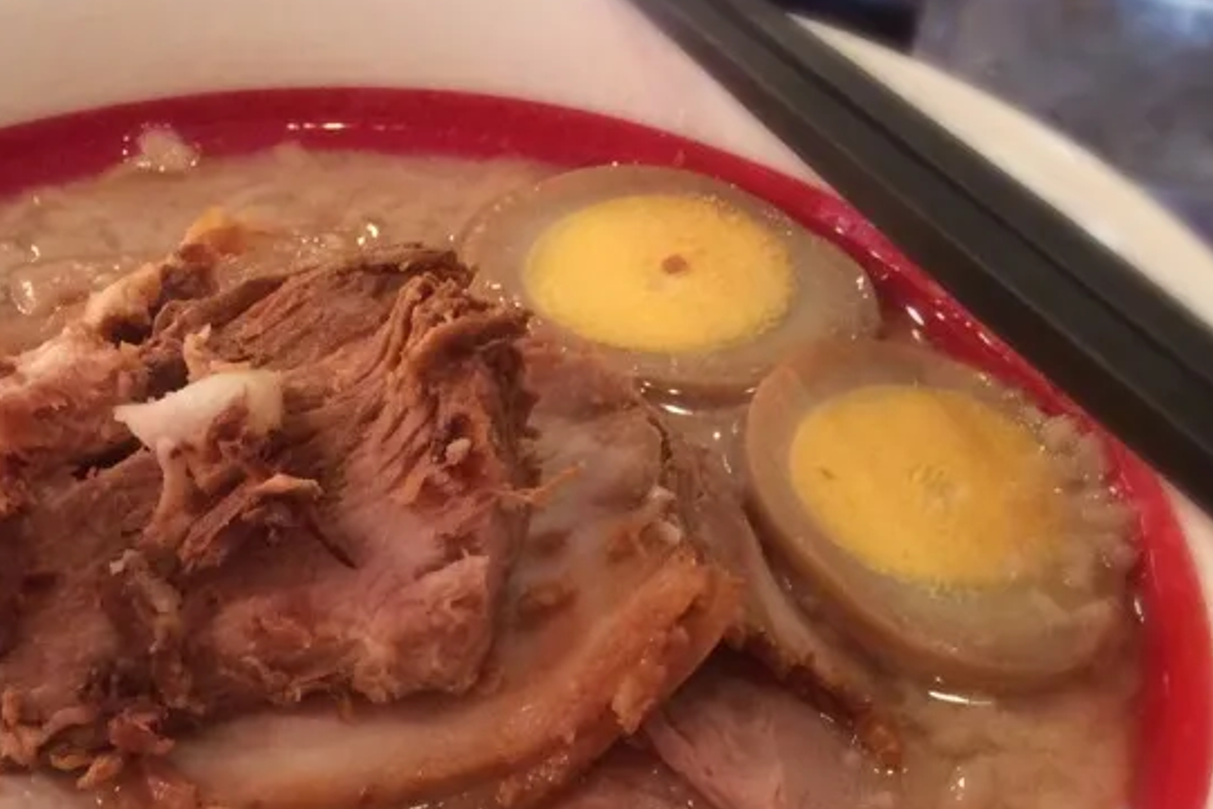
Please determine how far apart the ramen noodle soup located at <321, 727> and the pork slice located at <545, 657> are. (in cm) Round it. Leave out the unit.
2
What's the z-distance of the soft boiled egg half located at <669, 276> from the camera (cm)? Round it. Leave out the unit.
30
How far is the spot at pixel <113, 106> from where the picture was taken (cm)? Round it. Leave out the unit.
34
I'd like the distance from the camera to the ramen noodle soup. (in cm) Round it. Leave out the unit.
25
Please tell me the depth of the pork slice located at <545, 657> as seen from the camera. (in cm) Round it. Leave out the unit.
25
